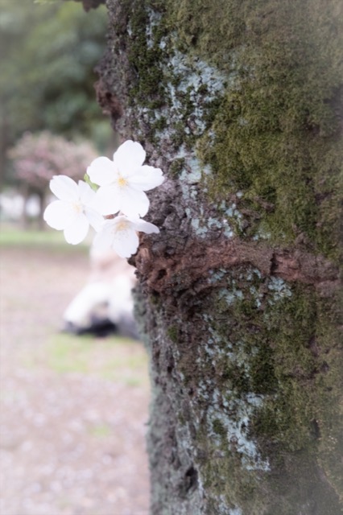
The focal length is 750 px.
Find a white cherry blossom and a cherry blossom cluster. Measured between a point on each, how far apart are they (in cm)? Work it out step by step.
White cherry blossom: at (124, 181), depth ≈ 38.7 cm
Cherry blossom cluster: at (106, 201), depth ≈ 38.6 cm
Offset across the image ≈ 1.4 cm
Depth offset = 38.7 - 38.6 = 0.1 cm
Total distance = √(offset across the image² + depth offset²) = √(1.4² + 0.1²) = 1.4 cm
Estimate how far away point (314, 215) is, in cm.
39.0
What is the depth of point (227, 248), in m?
0.398
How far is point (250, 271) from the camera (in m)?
0.398
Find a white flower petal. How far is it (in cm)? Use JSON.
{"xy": [146, 178], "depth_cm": 38.7}
